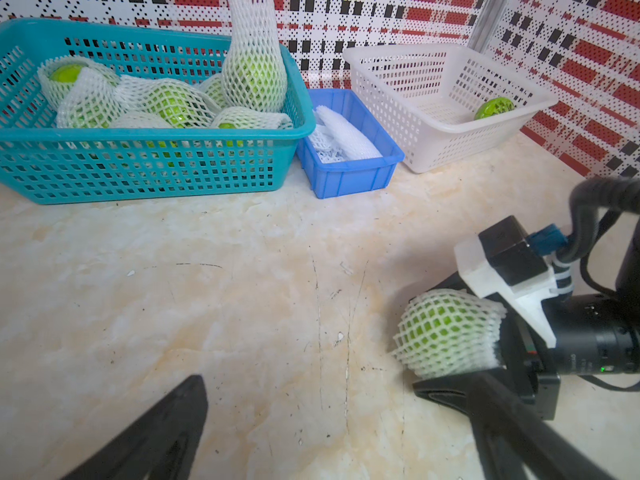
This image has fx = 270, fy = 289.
depth of the apple
Answer in m. Roughly is fine. Tell me briefly.
0.23 metres from the camera.
The apple - right of the hand or not? (yes/no)
Yes.
